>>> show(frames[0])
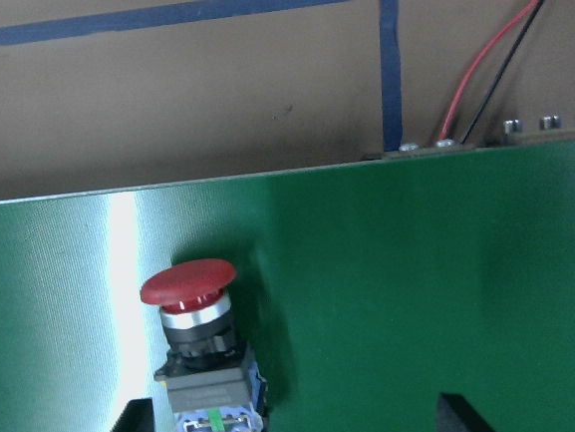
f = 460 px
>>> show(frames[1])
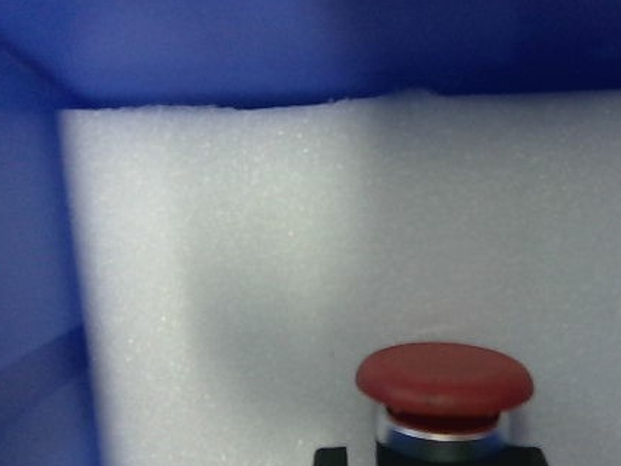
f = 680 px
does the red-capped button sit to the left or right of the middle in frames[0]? left
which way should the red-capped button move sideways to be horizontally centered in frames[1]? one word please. left
